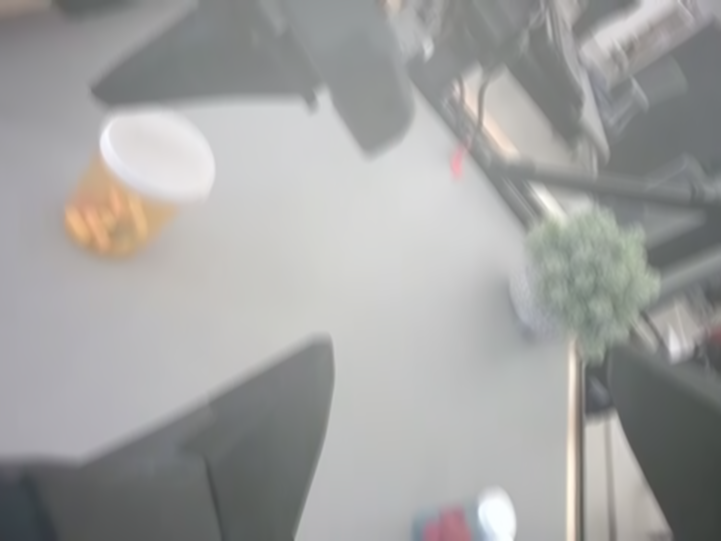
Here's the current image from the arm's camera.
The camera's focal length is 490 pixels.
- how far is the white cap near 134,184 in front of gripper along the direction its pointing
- 93 mm
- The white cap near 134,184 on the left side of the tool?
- yes
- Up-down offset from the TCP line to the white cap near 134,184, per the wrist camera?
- up: 24 mm
